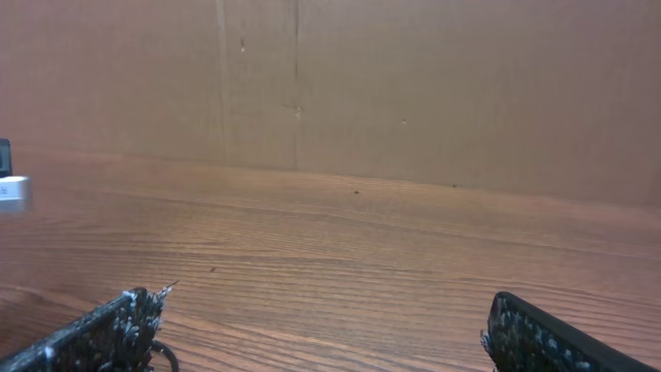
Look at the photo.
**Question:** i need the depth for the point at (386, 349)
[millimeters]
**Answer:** It's 297mm away.

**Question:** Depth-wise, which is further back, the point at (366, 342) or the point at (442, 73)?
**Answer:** I think the point at (442, 73).

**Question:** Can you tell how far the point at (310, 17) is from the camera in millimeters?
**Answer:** The depth is 551mm.

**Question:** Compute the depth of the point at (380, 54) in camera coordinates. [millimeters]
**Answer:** The camera is 553mm from the point at (380, 54).

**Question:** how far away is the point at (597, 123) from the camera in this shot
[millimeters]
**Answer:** Estimated at 532mm.

